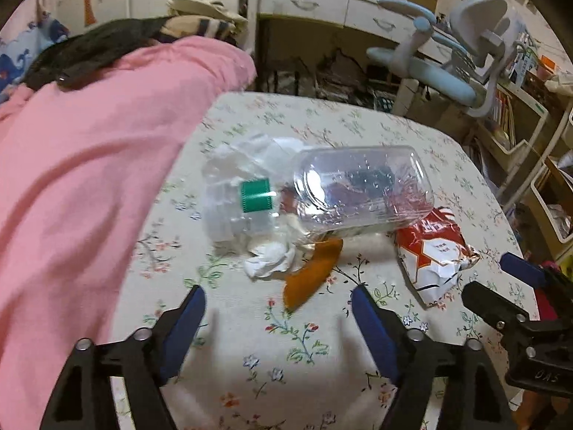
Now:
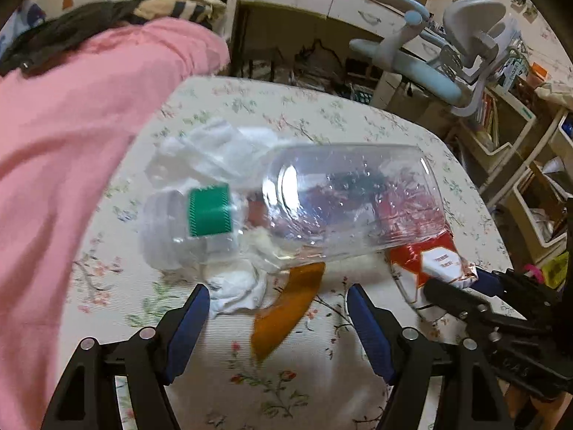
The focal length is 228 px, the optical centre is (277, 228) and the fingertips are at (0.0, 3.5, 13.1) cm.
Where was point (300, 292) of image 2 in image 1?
[322, 261]
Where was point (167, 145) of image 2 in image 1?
[220, 151]
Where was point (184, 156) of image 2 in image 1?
[232, 159]
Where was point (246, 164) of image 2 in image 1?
[279, 164]
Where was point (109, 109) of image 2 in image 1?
[157, 121]
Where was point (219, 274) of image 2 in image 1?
[262, 244]
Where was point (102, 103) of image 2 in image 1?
[150, 116]
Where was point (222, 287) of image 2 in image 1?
[264, 253]
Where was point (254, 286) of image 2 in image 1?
[287, 252]
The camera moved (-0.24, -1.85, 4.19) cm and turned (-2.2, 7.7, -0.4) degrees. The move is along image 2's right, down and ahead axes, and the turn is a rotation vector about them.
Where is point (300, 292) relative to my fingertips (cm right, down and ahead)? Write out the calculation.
Match in image 1: (322, 261)
Lens distortion: small
With the camera's turn undone = (322, 261) rotated by (2.2, -7.7, 0.4) degrees = (290, 252)
Disparity in y = 252 − 292 = -40 px
Pixels from centre = 252 − 228 = 24 px
Depth = (focal length × move down − pixels from centre × move ahead) / disparity = (228 × (-1.85) − 24 × 4.19) / (-40) = (-421.8 − 100.56) / (-40) = -522.36 / (-40) = 13.1 cm
Right of the camera = (x − centre x) × depth / focal length = (300 − 277) × 13.1 / 228 = 1.3 cm
Down from the camera = (y − centre y) × depth / focal length = (292 − 228) × 13.1 / 228 = 3.7 cm
Offset = (right, down, depth) − fingertips = (1.3, 3.7, 13.1) − (0.0, 3.5, 13.1) = (1.3, 0.2, 0.0) cm
Between the fingers? yes
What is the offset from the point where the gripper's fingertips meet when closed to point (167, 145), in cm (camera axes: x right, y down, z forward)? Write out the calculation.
Match in image 1: (220, 151)
Lens distortion: too large to triangulate
Estimated depth ≈ 11.5 cm
Right of the camera ≈ -6.3 cm
Down from the camera ≈ -4.8 cm
Offset = (right, down, depth) − fingertips = (-6.3, -4.8, 11.5) − (0.0, 3.5, 13.1) = (-6.3, -8.3, -1.6) cm
Between the fingers? no
